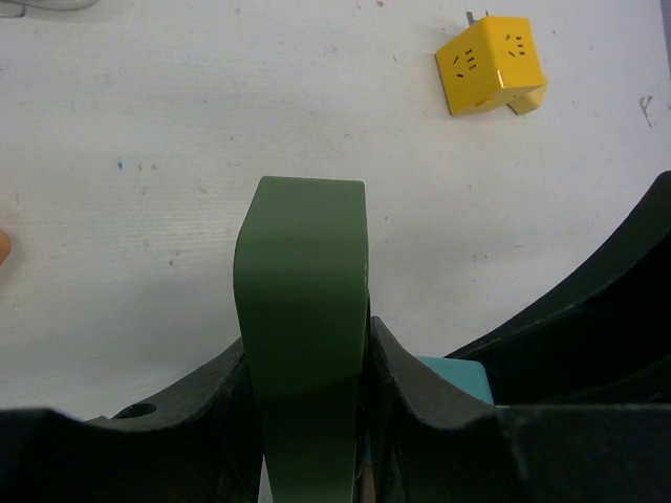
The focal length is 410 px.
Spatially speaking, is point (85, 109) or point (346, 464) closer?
point (346, 464)

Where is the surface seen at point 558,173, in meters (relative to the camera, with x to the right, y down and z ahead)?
(0.236, -0.089, 0.444)

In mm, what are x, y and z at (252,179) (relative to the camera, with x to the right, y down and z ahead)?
(-60, -50, 274)

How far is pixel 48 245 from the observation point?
215mm

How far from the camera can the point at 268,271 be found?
84 millimetres

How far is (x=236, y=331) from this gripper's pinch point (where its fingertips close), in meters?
0.129

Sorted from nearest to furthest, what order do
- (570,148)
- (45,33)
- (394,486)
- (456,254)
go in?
(394,486), (45,33), (456,254), (570,148)

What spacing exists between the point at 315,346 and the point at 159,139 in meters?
0.206

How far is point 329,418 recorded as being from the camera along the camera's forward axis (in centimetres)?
11.1

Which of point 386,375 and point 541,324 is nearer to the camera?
point 386,375

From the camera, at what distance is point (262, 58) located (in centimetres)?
28.4

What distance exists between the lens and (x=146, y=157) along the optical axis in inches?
9.54

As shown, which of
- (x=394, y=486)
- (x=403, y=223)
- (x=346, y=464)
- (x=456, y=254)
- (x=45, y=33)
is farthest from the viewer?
(x=456, y=254)

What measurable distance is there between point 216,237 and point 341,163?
11.0 centimetres

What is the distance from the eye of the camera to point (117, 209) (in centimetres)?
23.3

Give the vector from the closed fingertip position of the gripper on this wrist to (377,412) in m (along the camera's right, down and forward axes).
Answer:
(0.017, 0.014, -0.049)

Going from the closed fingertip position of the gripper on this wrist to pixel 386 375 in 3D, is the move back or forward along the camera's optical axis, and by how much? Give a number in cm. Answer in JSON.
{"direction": "back", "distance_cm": 5.6}

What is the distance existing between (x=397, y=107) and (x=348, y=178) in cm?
8.3

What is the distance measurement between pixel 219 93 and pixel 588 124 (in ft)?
1.427

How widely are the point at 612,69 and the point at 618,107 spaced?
0.050m

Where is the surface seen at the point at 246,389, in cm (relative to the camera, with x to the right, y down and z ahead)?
(-2.3, 3.3, 9.9)

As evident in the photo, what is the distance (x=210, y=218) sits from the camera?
0.258 metres

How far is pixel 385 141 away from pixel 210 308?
0.615 ft

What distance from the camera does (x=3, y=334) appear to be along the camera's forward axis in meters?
0.203

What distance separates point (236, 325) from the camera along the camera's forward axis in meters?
0.260

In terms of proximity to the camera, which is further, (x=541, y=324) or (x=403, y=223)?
(x=403, y=223)

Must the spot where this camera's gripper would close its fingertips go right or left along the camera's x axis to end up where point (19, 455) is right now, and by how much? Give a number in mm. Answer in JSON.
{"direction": "left", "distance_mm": 18}
